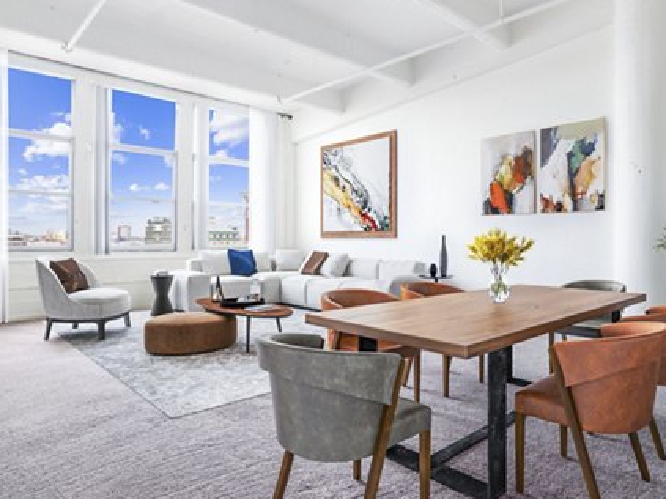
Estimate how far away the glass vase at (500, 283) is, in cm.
280.3
